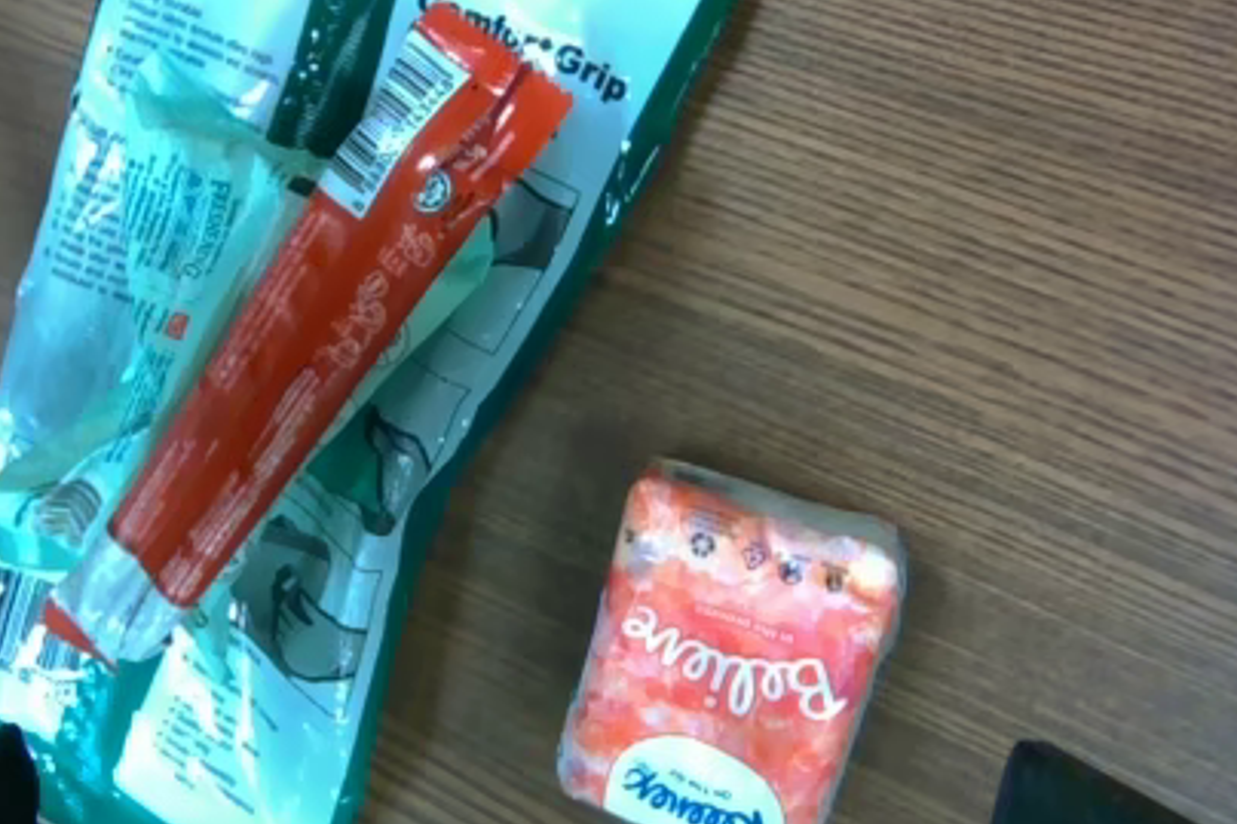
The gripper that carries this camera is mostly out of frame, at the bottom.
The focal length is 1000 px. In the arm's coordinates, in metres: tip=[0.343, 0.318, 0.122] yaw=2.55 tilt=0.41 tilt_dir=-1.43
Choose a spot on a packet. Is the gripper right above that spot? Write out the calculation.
Packet: at (751, 598)
Where the gripper would land: (665, 538)
Gap right in the image ~ 0.018 m
Gap up in the image ~ -0.010 m
Image right, in the arm's axes = (cos(yaw), sin(yaw)) = (cos(2.55), sin(2.55)) = (-0.830, 0.558)
Image up, in the arm's axes = (-sin(yaw), cos(yaw)) = (-0.558, -0.830)
Move = gap right * image right + gap up * image up = 0.018 * (-0.830, 0.558) + (-0.010) * (-0.558, -0.830) = (-0.009, 0.018) m
New position = tip + move = (0.343, 0.318) + (-0.009, 0.018) = (0.334, 0.336) m
Length of the move = sqrt((-0.009)**2 + 0.018**2) = 0.02012 m
Lined up (within 0.02 m)? 0.02012 >= 0.02, so no
